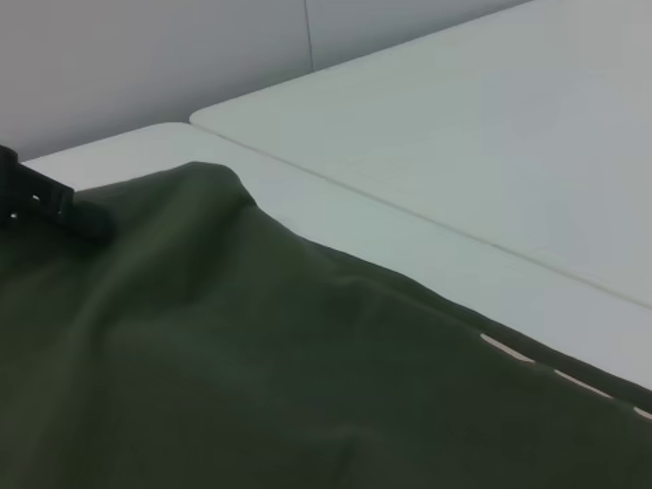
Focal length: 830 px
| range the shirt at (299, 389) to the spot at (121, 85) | 499 millimetres. |
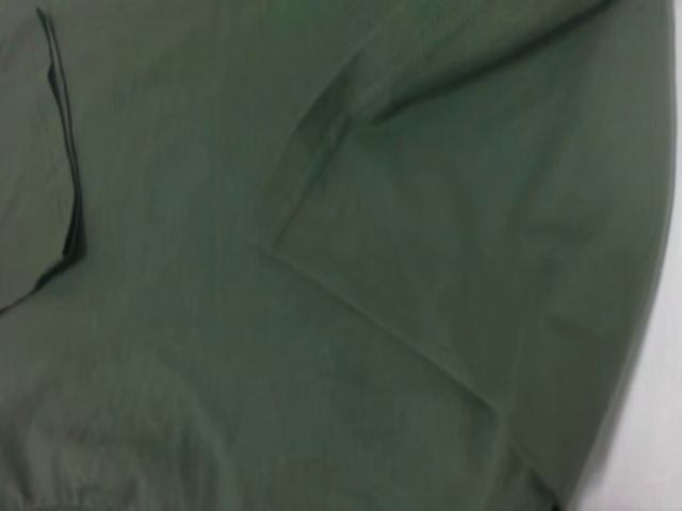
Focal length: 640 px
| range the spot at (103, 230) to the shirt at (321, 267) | 139 millimetres. |
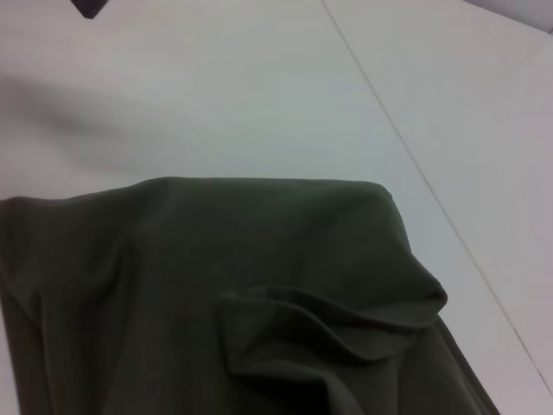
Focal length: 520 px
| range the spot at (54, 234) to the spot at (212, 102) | 170 millimetres. |
